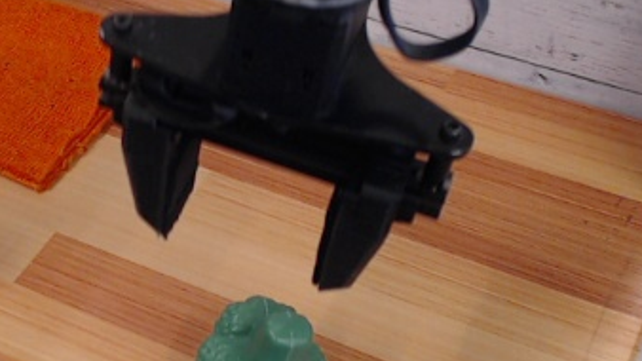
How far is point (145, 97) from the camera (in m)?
0.31
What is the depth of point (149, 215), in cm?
34.4
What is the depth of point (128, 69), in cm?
31.9
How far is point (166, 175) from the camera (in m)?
0.33
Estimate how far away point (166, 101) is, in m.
0.31
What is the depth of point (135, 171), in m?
0.33
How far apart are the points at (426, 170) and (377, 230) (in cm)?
2.1
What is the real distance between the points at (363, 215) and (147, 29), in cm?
7.6
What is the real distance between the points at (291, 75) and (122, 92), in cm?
5.7
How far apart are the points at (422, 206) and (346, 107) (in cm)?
3.7
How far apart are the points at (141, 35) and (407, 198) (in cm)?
8.4
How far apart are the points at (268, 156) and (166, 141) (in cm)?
2.9
